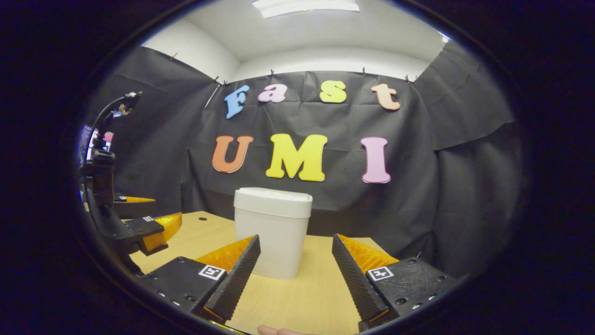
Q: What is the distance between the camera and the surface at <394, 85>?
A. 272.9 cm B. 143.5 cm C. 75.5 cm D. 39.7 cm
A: C
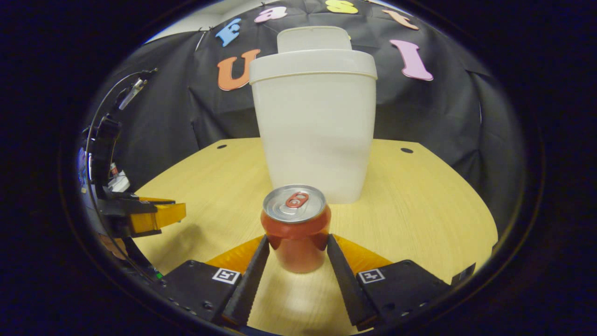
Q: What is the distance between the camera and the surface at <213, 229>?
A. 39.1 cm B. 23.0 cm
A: B
